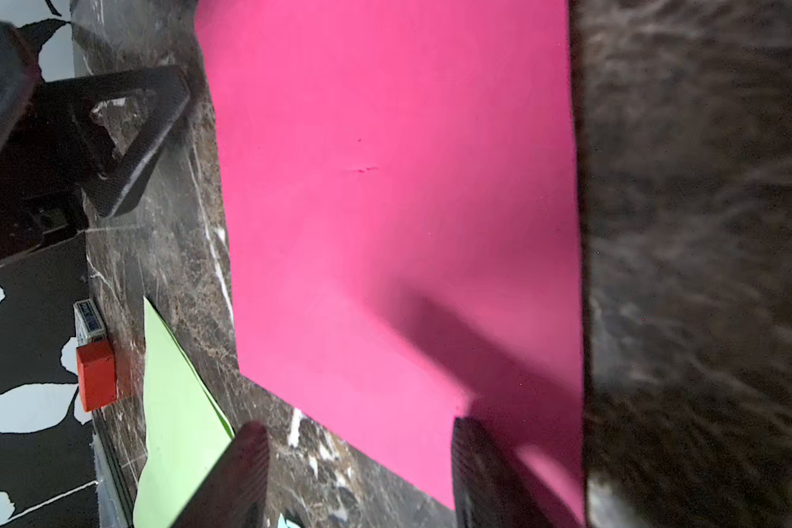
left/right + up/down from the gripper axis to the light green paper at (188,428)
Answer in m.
0.103 left, 0.136 down
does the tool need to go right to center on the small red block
no
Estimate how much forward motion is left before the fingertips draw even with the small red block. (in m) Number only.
0.231
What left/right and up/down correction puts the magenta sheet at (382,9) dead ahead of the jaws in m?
0.006 right, 0.084 up
